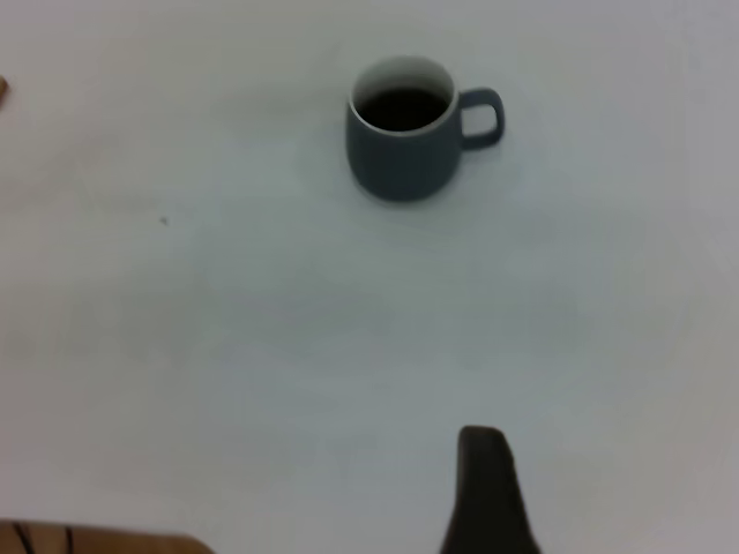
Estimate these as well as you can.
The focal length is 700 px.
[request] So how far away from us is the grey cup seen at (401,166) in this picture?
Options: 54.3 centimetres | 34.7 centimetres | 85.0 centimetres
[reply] 54.3 centimetres
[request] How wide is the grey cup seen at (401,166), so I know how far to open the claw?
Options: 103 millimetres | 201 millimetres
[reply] 103 millimetres
